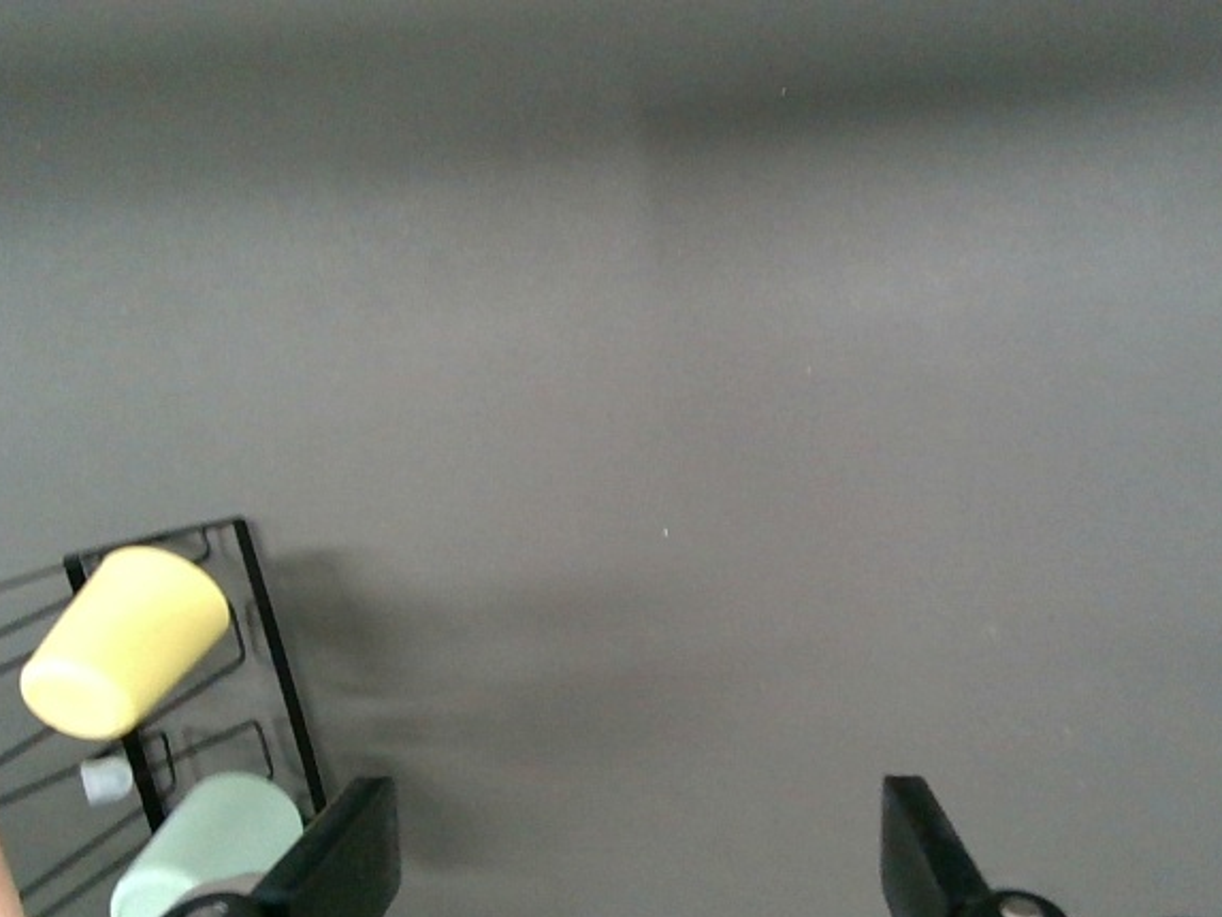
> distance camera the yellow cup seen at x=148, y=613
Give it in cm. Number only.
45.8
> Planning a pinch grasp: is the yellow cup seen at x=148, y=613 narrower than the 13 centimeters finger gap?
Yes
